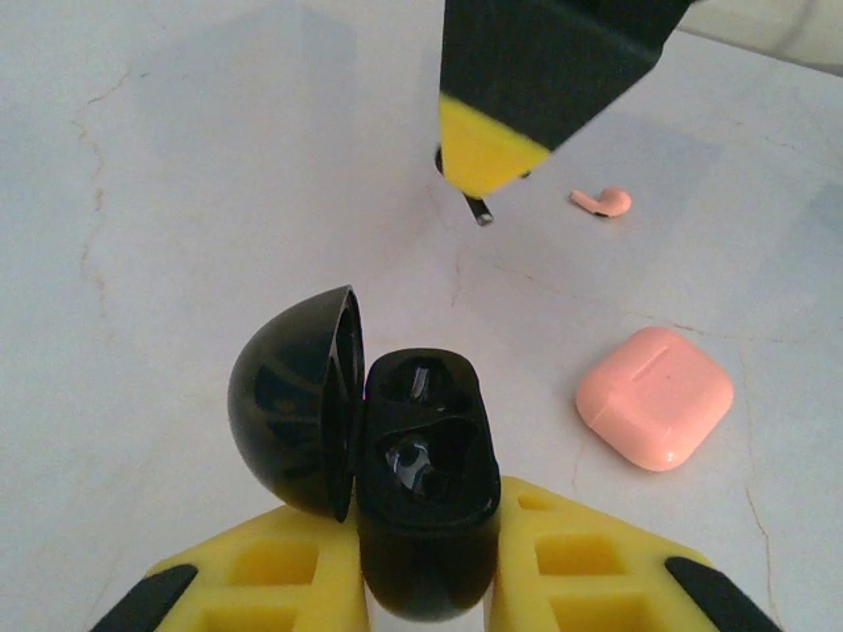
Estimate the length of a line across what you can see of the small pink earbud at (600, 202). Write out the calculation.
Actual size ≈ 3.1 cm
Edges: (572, 202), (631, 202)
Size in the image = 631 - 572 = 59 px
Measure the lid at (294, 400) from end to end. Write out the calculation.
Actual size ≈ 3.0 cm
Edges: (282, 499), (307, 299)
Size in the image = sqrt((307 - 282)^2 + (499 - 299)^2) = 202 px
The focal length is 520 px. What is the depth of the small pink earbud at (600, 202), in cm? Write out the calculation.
Distance = focal length * actual size / size in the image = 520 * 3.1 / 59 = 27.3 cm
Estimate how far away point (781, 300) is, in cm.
26.0
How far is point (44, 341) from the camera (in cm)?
19.3
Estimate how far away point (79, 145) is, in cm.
27.5
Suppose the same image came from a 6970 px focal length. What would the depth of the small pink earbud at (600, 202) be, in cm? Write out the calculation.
Distance = focal length * actual size / size in the image = 6970 * 3.1 / 59 = 366.2 cm
